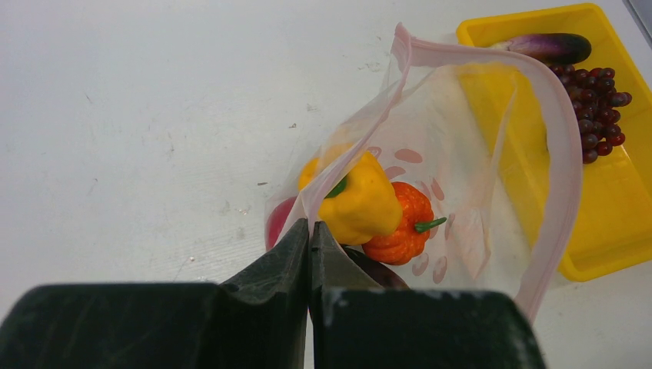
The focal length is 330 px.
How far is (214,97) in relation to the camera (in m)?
0.456

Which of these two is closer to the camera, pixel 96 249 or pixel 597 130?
pixel 96 249

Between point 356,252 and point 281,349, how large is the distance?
0.265 meters

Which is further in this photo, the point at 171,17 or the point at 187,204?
the point at 171,17

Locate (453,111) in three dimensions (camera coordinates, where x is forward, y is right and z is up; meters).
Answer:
(0.495, 0.193, 0.115)

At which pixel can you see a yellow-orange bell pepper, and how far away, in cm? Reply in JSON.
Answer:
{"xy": [361, 200], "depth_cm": 23.6}

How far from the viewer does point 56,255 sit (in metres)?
0.376

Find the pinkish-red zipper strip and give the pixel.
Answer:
(565,154)

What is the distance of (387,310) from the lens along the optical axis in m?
0.031

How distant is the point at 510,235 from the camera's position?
17.63 inches

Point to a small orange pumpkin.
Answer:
[400, 227]

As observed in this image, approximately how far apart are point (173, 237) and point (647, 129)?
2.189 ft

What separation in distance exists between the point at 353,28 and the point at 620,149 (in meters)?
0.455

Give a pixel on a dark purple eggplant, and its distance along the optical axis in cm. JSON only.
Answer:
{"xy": [550, 48], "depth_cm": 50.5}

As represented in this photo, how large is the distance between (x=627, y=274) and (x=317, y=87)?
0.503 m

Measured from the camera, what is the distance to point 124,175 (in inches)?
16.19

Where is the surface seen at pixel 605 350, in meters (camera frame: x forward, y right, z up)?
(0.417, 0.357, -0.205)

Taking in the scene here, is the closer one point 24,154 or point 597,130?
point 24,154

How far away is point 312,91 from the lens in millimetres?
476

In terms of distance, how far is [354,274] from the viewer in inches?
3.37

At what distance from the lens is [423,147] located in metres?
0.471
